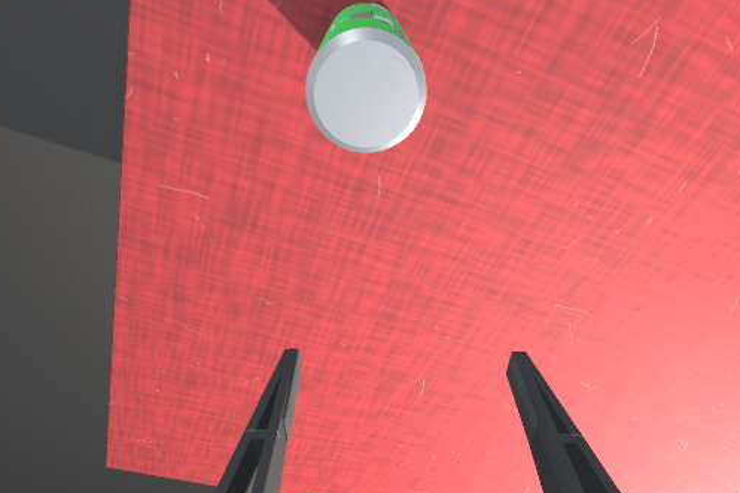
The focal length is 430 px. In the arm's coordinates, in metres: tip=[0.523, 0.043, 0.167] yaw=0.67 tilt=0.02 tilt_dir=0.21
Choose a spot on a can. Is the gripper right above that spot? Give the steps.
Can: pixel (365, 81)
Where the gripper would land: (379, 121)
Error right in the picture ≈ -0.011 m
Error up in the picture ≈ 0.059 m
Picture right, in the arm's axes = (cos(yaw), sin(yaw)) = (cos(0.67), sin(0.67)) = (0.784, 0.621)
Picture up, in the arm's axes = (-sin(yaw), cos(yaw)) = (-0.621, 0.784)
Move = error right × picture right + error up × picture up = -0.011 × (0.784, 0.621) + 0.059 × (-0.621, 0.784) = (-0.045, 0.039) m
Target = tip + move = (0.523, 0.043) + (-0.045, 0.039) = (0.478, 0.082) m
Distance to move = √((-0.045)² + 0.039²) = 0.060 m
Lined up (within 0.02 m)? 0.060 ≥ 0.02, so no
